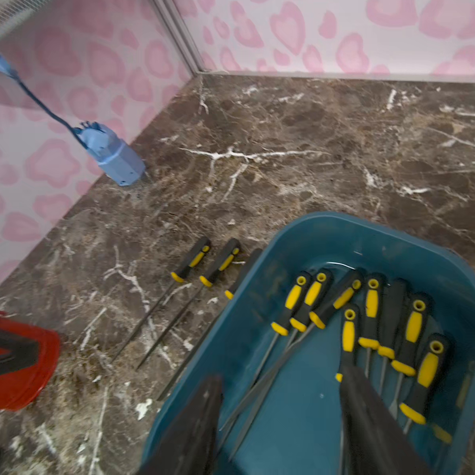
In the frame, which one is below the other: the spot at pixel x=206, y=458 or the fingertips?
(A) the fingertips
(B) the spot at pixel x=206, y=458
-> B
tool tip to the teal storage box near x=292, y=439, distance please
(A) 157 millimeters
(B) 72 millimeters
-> A
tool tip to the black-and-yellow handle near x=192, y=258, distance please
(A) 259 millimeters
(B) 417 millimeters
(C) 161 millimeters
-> A
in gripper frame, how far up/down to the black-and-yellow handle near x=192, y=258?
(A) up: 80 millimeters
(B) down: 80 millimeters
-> B
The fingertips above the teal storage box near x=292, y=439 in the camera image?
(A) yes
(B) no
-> A
